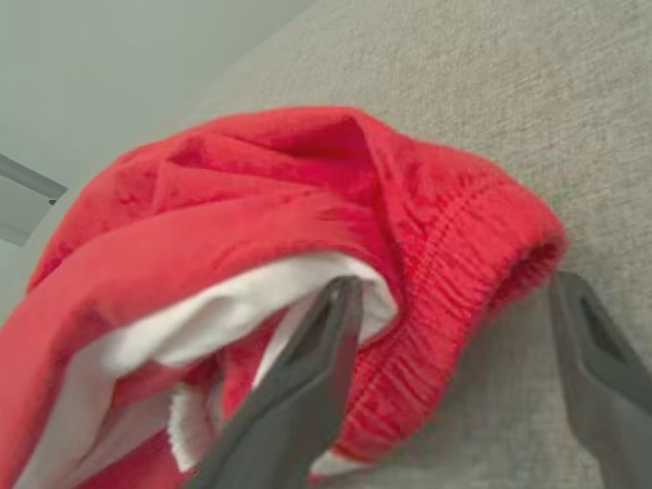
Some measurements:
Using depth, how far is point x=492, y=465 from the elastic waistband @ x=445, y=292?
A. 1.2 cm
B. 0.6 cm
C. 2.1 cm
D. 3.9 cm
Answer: D.
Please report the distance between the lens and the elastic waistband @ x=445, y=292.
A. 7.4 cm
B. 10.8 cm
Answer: B.
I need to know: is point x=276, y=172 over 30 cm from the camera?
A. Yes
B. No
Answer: B.
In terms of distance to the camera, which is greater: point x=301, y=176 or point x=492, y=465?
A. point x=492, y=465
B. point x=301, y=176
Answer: B.
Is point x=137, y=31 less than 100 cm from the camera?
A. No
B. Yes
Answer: B.
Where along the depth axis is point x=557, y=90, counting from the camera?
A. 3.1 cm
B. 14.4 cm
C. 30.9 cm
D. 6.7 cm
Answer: B.
